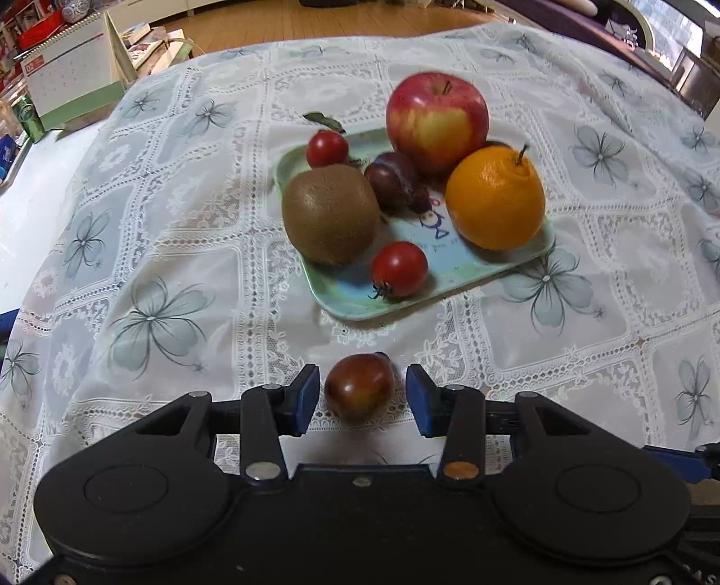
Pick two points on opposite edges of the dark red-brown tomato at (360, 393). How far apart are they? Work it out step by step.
Physical size: about 3.4 cm
Edge pixels: (355, 354), (364, 419)
Size in the image = sqrt((364 - 355)^2 + (419 - 354)^2) = 66 px
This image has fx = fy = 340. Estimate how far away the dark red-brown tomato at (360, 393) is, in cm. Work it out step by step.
Depth = focal length * physical size / size in the image = 340 * 3.4 / 66 = 17.5 cm
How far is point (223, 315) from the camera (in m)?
0.190
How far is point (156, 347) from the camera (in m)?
0.170
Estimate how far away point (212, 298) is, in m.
0.197
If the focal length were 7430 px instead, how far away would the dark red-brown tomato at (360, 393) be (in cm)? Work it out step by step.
Depth = focal length * physical size / size in the image = 7430 * 3.4 / 66 = 382.8 cm
